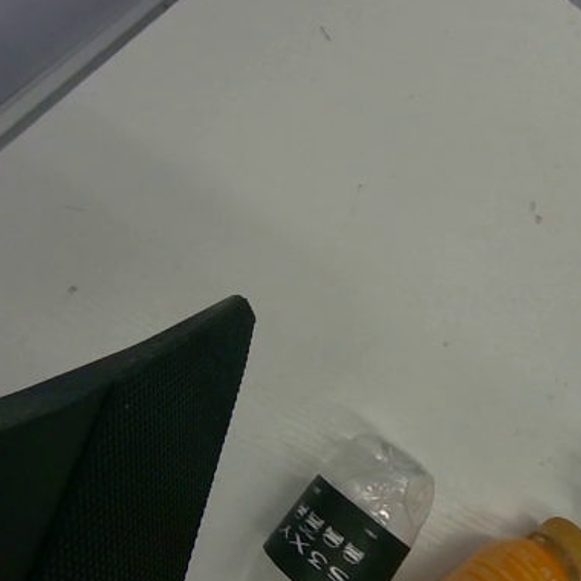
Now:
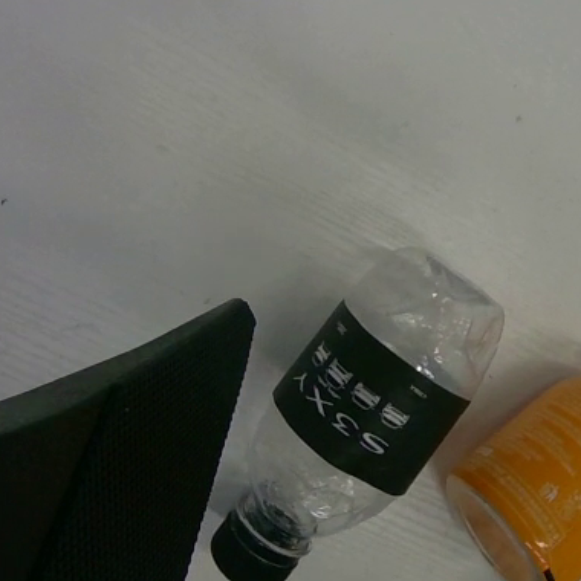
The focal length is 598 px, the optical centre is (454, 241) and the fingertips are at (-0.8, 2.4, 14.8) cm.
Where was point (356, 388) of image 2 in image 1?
[326, 531]
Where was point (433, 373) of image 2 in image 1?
[381, 520]
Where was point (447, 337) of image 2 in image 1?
[391, 492]
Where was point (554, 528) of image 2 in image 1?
out of view
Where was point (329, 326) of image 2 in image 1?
[308, 491]
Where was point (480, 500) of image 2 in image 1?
out of view
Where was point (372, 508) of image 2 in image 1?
out of view
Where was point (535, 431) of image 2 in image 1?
[461, 578]
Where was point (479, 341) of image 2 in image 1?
[415, 499]
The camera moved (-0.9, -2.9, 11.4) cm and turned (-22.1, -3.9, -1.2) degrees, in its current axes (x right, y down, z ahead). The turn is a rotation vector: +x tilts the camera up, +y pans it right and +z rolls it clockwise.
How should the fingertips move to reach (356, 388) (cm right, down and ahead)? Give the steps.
Same point in image 1: (326, 531)
Lens distortion: small
Corrected for the turn = (326, 531) rotated by (22.1, 3.9, 1.2) degrees = (376, 277)
Disparity in y = 277 − 388 = -111 px
Pixels from centre = 277 − 241 = 36 px
Depth = (focal length × move down − pixels from centre × move ahead) ÷ disparity = (598 × (-2.9) − 36 × 11.4) ÷ (-111) = (-1734.2 − 410.4) ÷ (-111) = -2144.6 ÷ (-111) = 19.3 cm
Right of the camera = (x − centre x) × depth ÷ focal length = (356 − 454) × 19.3 ÷ 598 = -3.2 cm
Down from the camera = (y − centre y) × depth ÷ focal length = (388 − 241) × 19.3 ÷ 598 = 4.7 cm
Offset = (right, down, depth) − fingertips = (-3.2, 4.7, 19.3) − (-0.8, 2.4, 14.8) = (-2.4, 2.3, 4.5) cm
Between the fingers? no
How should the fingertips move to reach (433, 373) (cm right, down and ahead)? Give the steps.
Same point in image 1: (381, 520)
Lens distortion: small
Corrected for the turn = (381, 520) rotated by (22.1, 3.9, 1.2) degrees = (424, 270)
Disparity in y = 270 − 373 = -103 px
Pixels from centre = 270 − 241 = 29 px
Depth = (focal length × move down − pixels from centre × move ahead) ÷ disparity = (598 × (-2.9) − 29 × 11.4) ÷ (-103) = (-1734.2 − 330.6) ÷ (-103) = -2064.8 ÷ (-103) = 20.0 cm
Right of the camera = (x − centre x) × depth ÷ focal length = (433 − 454) × 20.0 ÷ 598 = -0.7 cm
Down from the camera = (y − centre y) × depth ÷ focal length = (373 − 241) × 20.0 ÷ 598 = 4.4 cm
Offset = (right, down, depth) − fingertips = (-0.7, 4.4, 20.0) − (-0.8, 2.4, 14.8) = (0.1, 2.0, 5.2) cm
Between the fingers? no
